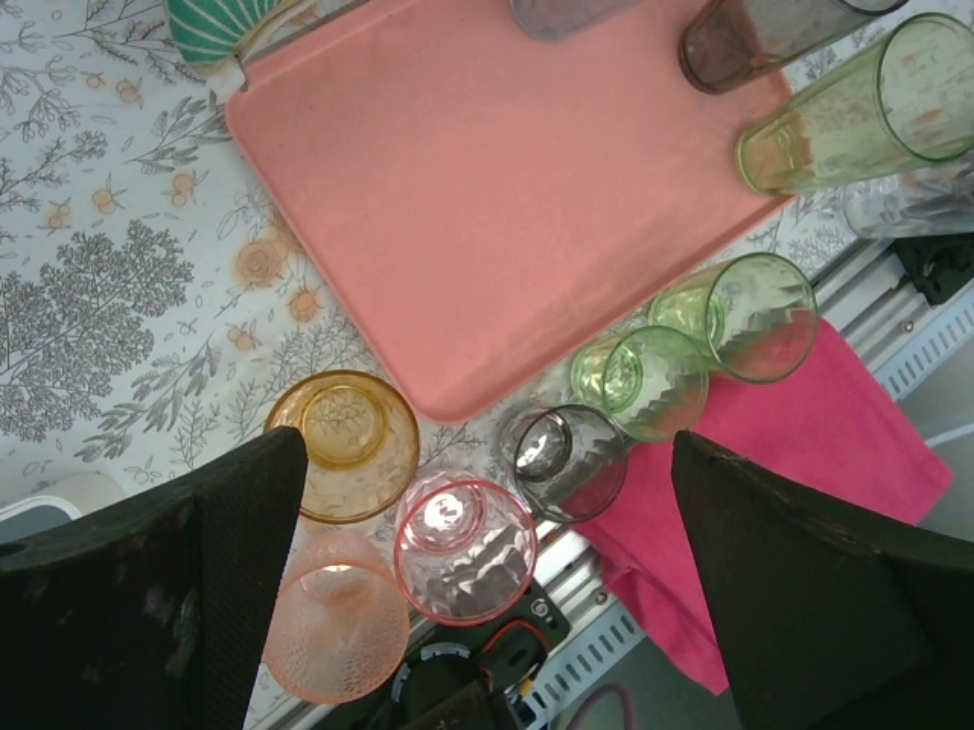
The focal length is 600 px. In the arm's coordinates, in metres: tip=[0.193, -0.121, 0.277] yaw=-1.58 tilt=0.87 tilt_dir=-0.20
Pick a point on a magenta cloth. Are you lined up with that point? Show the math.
Magenta cloth: pixel (822, 457)
Going straight down, the gripper lands at: (403, 386)
Offset right in the image ≈ 0.311 m
Offset up in the image ≈ -0.054 m
Image right, in the arm's axes = (cos(yaw), sin(yaw)) = (cos(-1.58), sin(-1.58)) = (-0.009, -1.000)
Image up, in the arm's axes = (-sin(yaw), cos(yaw)) = (1.000, -0.009)
Move = offset right · image right + offset up · image up = 0.311 · (-0.009, -1.000) + (-0.054) · (1.000, -0.009) = (-0.057, -0.311) m
New position = tip + move = (0.193, -0.121) + (-0.057, -0.311) = (0.136, -0.432) m
Distance to move = √((-0.057)² + (-0.311)²) = 0.316 m
Lined up (within 0.02 m)? 0.316 ≥ 0.02, so no
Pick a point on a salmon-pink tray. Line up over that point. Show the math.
Salmon-pink tray: pixel (502, 199)
Going straight down, the gripper lands at: (403, 386)
Offset right in the image ≈ 0.070 m
Offset up in the image ≈ 0.132 m
Image right, in the arm's axes = (cos(yaw), sin(yaw)) = (cos(-1.58), sin(-1.58)) = (-0.009, -1.000)
Image up, in the arm's axes = (-sin(yaw), cos(yaw)) = (1.000, -0.009)
Move = offset right · image right + offset up · image up = 0.070 · (-0.009, -1.000) + 0.132 · (1.000, -0.009) = (0.131, -0.071) m
New position = tip + move = (0.193, -0.121) + (0.131, -0.071) = (0.324, -0.192) m
Distance to move = √(0.131² + (-0.071)²) = 0.149 m
Lined up before the move (within 0.02 m)? 0.149 ≥ 0.02, so no
